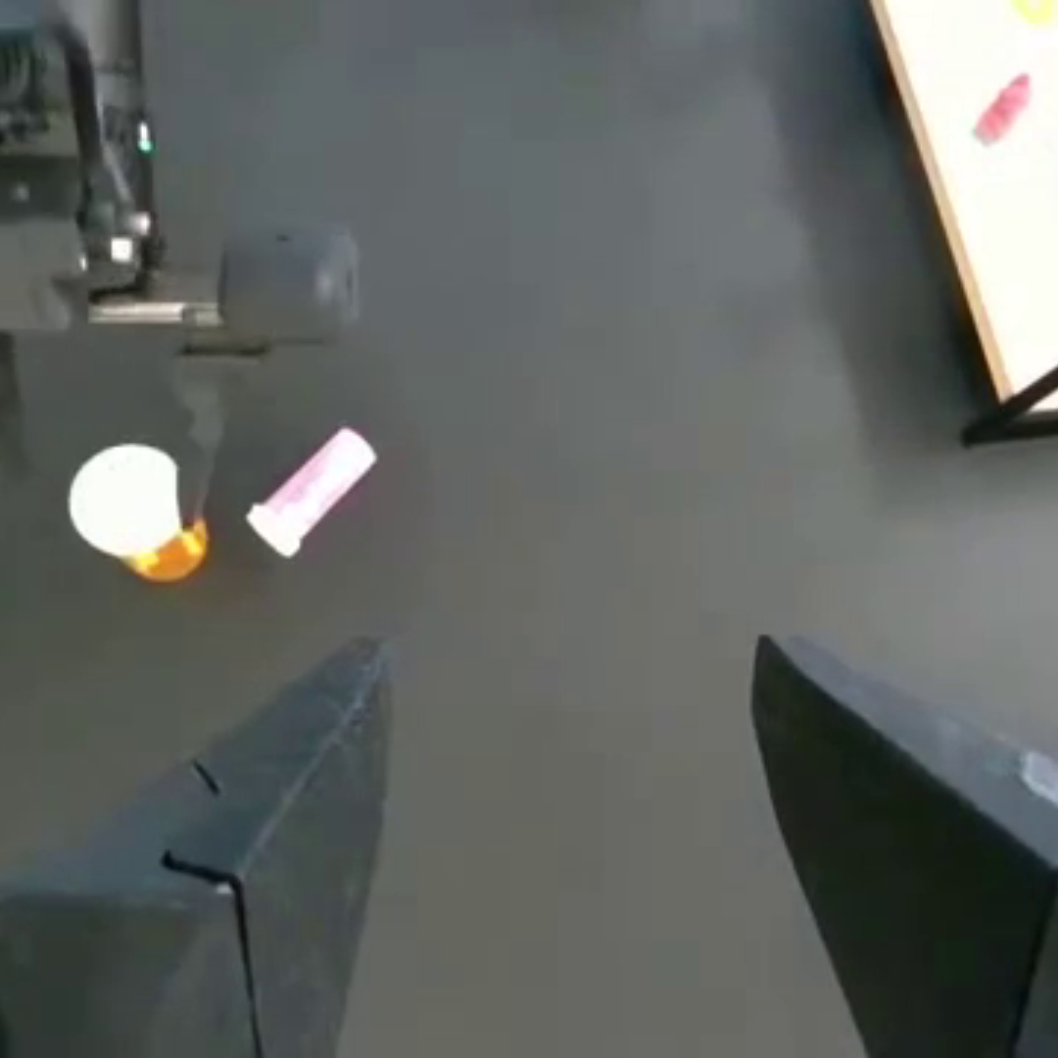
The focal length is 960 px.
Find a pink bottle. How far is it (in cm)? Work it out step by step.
Location: (310, 492)
Edge pixels: (264, 540), (366, 438)
Apparent span = √((366 - 264)² + (540 - 438)²) = 144 px
Real span ≈ 6.8 cm
Distance = focal length · real span / apparent span = 960 · 6.8 / 144 = 45.3 cm
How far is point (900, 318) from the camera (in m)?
0.520
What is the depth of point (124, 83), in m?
0.304
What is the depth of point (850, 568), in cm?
47.5
